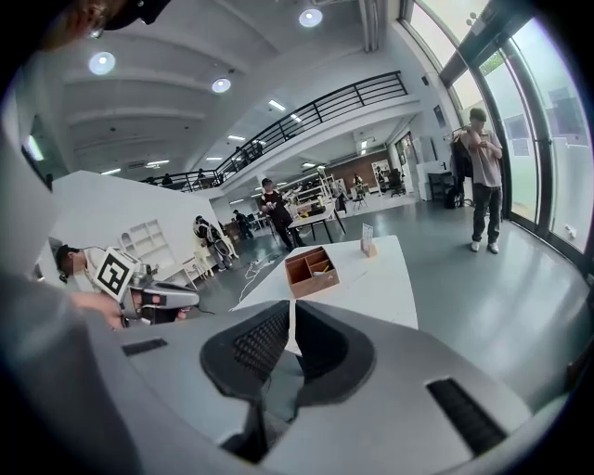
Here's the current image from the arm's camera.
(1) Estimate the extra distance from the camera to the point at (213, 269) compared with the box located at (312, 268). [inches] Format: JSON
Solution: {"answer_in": 124.3}
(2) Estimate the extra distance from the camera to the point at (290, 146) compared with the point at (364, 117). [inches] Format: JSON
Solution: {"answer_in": 39.6}
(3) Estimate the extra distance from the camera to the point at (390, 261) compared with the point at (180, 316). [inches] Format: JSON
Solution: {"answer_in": 12.6}
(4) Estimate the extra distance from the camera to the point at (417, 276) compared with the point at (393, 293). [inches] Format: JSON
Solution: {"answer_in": 32.6}
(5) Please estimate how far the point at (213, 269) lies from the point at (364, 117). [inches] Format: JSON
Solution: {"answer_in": 231.5}
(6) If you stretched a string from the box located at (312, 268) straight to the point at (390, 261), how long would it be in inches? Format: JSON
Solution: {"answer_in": 13.4}
